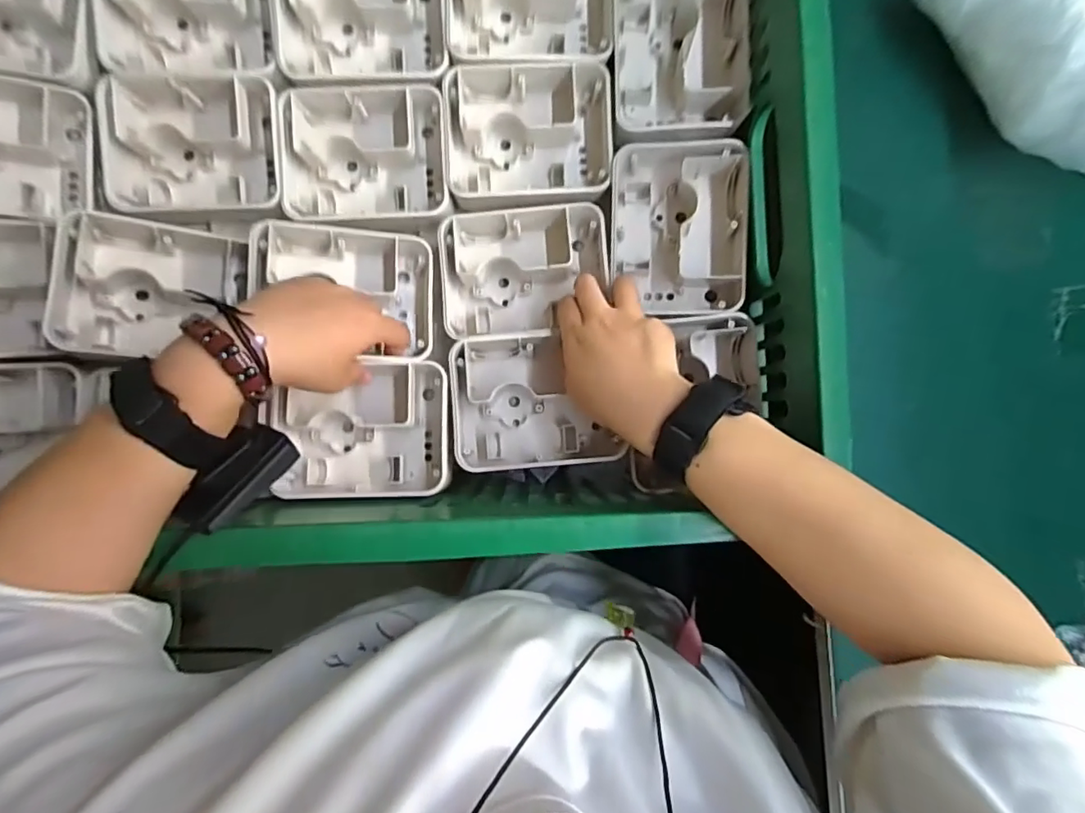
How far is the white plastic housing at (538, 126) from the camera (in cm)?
44.5
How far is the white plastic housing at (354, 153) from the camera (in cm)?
44.5
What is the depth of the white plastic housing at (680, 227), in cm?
42.9
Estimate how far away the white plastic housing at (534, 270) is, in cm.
43.8
